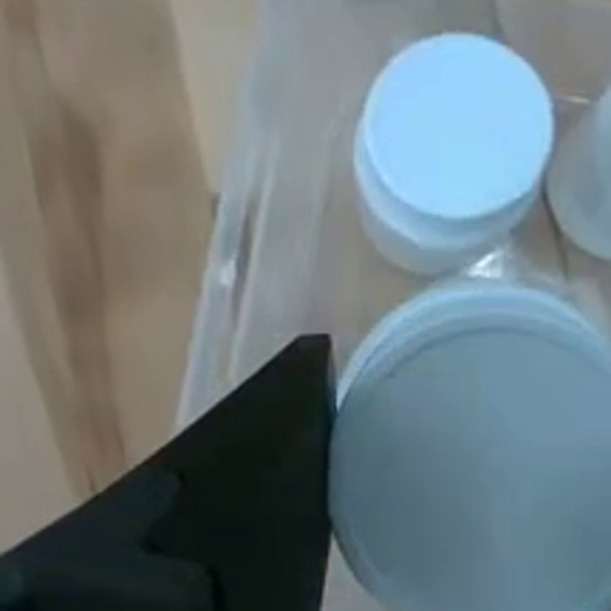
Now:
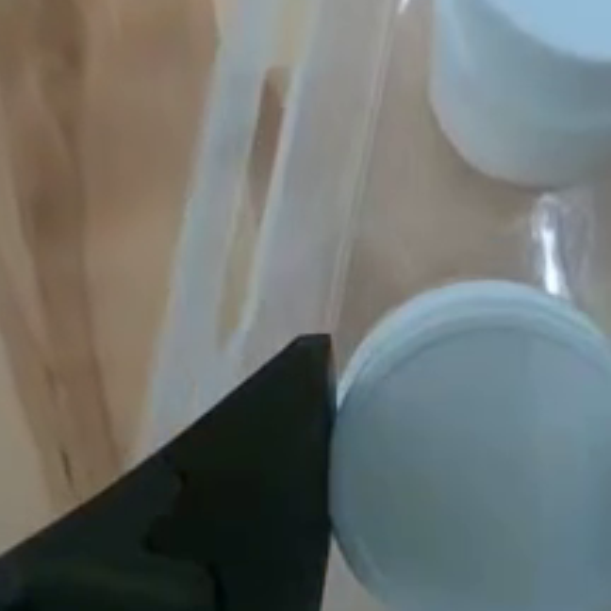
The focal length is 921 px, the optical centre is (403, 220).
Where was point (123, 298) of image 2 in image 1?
[133, 360]
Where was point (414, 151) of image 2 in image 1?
[347, 249]
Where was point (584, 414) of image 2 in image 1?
moved
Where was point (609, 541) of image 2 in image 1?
moved
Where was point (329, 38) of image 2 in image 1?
[284, 167]
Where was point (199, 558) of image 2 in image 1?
on the gripper
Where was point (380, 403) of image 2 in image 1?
moved
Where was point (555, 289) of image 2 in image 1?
hidden
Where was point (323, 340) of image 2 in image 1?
on the gripper
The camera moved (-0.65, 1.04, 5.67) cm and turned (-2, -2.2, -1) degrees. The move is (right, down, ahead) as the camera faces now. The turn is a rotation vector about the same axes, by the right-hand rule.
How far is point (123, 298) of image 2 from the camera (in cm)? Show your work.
In image 1: (133, 360)
Lens distortion: small
Without the rotation = (133, 360) rotated by (2, 2.2, 1) degrees = (170, 322)
Shift in x = 170 − 123 = 47 px
Pixels from centre = 170 − 403 = -233 px
Depth = (focal length × move right − pixels from centre × move ahead) ÷ shift = (921 × (-0.65) − (-233) × 5.67) ÷ 47 = (-598.65 − (-1321.11)) ÷ 47 = 722.46 ÷ 47 = 15.4 cm
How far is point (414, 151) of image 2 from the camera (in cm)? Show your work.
In image 1: (347, 249)
Lens distortion: small
Without the rotation = (347, 249) rotated by (2, 2.2, 1) degrees = (382, 216)
Shift in y = 216 − 151 = 65 px
Pixels from centre = 216 − 220 = -4 px
Depth = (focal length × move down − pixels from centre × move ahead) ÷ shift = (921 × 1.04 − (-4) × 5.67) ÷ 65 = (957.84 − (-22.68)) ÷ 65 = 980.52 ÷ 65 = 15.1 cm
